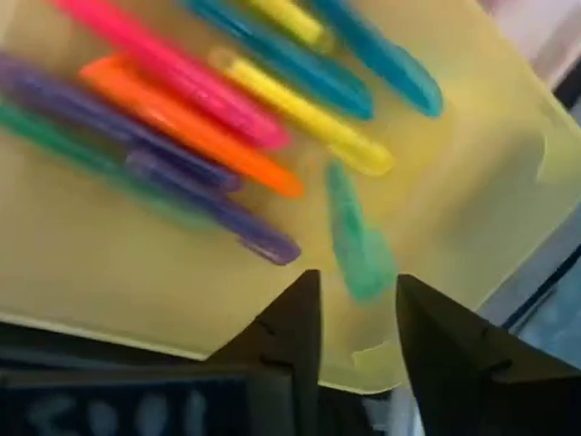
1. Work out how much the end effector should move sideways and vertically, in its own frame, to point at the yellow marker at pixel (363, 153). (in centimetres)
Go 0.5 cm right and 2.6 cm up.
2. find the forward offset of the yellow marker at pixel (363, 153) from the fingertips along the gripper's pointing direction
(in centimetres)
Estimated 7.0 cm.
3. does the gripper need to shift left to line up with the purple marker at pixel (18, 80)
Yes
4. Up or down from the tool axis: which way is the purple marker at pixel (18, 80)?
Go up.
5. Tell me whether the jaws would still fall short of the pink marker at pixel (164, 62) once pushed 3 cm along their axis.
Yes
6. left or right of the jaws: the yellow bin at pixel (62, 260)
Left.
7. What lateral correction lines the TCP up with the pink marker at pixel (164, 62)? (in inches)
Maybe 2.5 in left.
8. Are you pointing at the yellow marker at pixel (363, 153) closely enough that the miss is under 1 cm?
No
